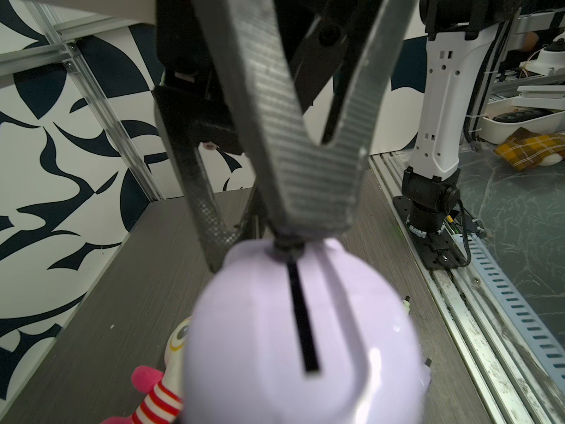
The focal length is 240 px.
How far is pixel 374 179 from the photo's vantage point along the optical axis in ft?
2.19

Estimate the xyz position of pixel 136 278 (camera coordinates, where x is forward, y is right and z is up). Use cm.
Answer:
(56.5, -33.8, -14.3)

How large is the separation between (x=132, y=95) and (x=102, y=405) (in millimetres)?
665

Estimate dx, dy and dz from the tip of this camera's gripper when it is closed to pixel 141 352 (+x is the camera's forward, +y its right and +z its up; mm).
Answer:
(334, -250, -183)

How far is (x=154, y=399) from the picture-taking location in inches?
12.16

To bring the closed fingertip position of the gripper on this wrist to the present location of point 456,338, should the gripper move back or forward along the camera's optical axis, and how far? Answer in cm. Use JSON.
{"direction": "forward", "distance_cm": 25.5}

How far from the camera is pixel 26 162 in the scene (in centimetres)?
49.4

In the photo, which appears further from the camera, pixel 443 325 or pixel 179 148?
pixel 443 325

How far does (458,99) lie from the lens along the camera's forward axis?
0.32m

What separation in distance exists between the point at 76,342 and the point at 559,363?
777mm

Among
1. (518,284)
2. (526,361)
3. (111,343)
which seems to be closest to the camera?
(526,361)

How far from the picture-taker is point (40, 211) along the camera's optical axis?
0.51 m

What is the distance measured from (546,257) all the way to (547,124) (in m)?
0.45

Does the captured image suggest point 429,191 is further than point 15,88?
No

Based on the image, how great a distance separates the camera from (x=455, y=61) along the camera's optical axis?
294 mm

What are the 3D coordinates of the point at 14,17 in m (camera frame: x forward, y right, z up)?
(0.501, -0.562, 0.381)

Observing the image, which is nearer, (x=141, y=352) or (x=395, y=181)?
(x=141, y=352)

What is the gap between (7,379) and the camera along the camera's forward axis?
423 mm

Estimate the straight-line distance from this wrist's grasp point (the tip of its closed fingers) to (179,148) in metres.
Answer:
0.09

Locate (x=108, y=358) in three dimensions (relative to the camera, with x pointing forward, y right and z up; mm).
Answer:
(435, -306, -241)

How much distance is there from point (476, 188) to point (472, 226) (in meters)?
0.13

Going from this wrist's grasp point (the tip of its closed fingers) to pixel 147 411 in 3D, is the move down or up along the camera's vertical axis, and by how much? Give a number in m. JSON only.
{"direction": "down", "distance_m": 0.180}

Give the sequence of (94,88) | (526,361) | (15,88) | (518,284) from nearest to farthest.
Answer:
(526,361) < (518,284) < (15,88) < (94,88)

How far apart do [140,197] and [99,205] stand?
0.15m

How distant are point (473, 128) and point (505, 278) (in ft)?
1.53

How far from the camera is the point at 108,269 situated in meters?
0.61

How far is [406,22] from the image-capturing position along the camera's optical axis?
6.1 cm
